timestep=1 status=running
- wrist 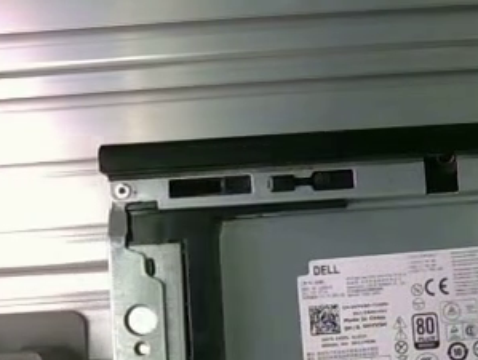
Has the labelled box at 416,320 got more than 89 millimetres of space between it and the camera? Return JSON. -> {"answer": true}
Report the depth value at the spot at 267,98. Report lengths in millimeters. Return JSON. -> {"answer_mm": 388}
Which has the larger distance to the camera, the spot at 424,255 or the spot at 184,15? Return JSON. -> {"answer": "spot at 184,15"}
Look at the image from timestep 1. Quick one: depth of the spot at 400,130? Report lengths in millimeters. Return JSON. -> {"answer_mm": 206}
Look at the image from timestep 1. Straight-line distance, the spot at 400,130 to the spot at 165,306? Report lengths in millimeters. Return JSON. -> {"answer_mm": 95}
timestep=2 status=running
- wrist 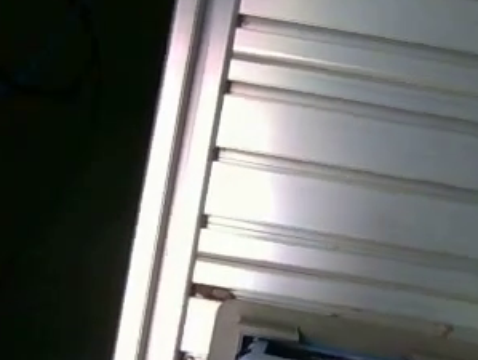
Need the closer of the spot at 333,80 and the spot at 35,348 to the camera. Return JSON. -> {"answer": "spot at 333,80"}
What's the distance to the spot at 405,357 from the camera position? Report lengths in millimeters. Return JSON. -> {"answer_mm": 342}
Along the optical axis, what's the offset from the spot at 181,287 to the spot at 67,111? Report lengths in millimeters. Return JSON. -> {"answer_mm": 899}
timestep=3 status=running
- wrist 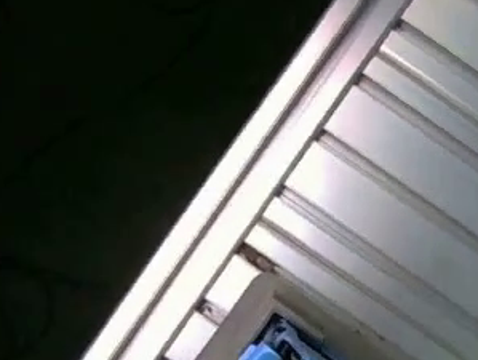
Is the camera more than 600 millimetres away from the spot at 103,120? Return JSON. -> {"answer": true}
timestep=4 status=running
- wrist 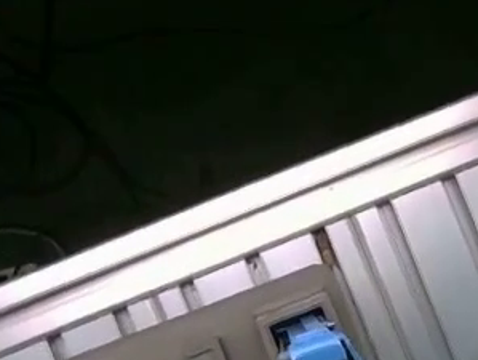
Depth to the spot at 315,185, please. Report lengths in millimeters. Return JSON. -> {"answer_mm": 357}
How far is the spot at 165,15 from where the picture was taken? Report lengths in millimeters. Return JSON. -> {"answer_mm": 1251}
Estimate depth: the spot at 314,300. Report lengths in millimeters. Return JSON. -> {"answer_mm": 309}
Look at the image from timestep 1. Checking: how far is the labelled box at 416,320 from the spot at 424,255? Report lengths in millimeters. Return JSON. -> {"answer_mm": 23}
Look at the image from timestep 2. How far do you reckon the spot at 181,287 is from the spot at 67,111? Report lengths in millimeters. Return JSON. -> {"answer_mm": 964}
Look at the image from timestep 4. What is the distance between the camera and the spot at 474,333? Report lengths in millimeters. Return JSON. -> {"answer_mm": 341}
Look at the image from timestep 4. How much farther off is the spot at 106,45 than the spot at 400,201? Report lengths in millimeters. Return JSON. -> {"answer_mm": 900}
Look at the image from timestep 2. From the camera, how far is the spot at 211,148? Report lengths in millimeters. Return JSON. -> {"answer_mm": 376}
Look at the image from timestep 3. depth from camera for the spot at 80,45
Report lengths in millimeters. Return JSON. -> {"answer_mm": 1270}
